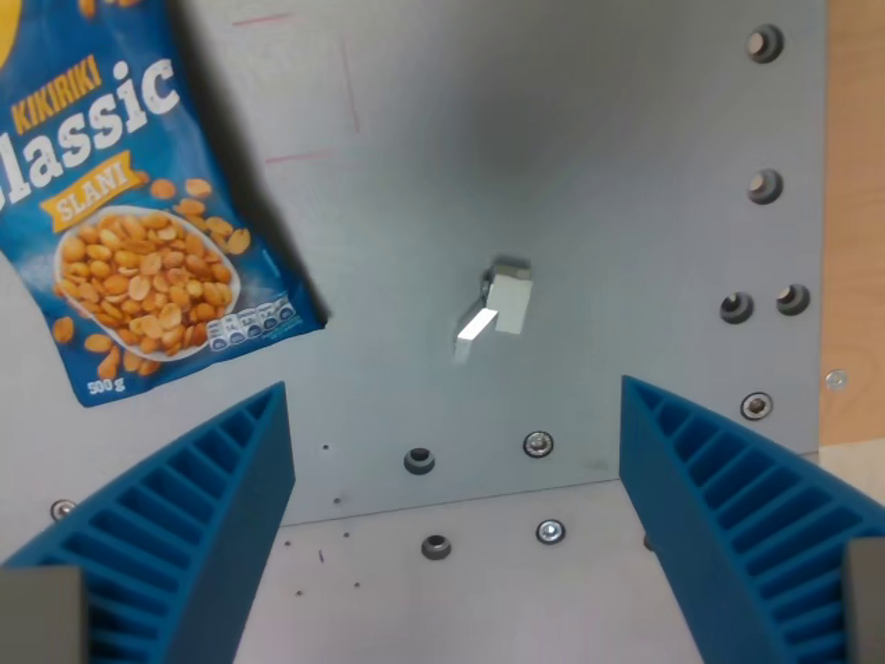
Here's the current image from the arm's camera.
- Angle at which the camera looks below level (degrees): 70
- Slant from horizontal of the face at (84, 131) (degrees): 9
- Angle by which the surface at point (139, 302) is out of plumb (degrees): 75
